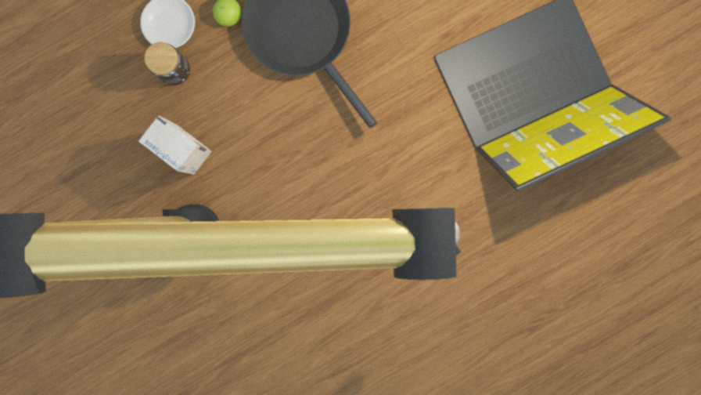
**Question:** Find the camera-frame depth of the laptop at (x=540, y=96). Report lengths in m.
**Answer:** About 1.55 metres

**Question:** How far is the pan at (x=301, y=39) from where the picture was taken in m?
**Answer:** About 1.55 metres

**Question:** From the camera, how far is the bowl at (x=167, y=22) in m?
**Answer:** About 1.54 metres

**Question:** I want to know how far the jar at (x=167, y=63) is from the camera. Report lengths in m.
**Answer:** About 1.42 metres

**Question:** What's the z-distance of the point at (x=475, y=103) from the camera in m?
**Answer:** About 1.55 metres

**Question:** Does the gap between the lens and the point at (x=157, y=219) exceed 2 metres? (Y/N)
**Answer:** N

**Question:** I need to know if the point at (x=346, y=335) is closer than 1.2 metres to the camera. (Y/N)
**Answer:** N

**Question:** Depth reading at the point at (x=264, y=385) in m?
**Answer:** About 1.54 metres

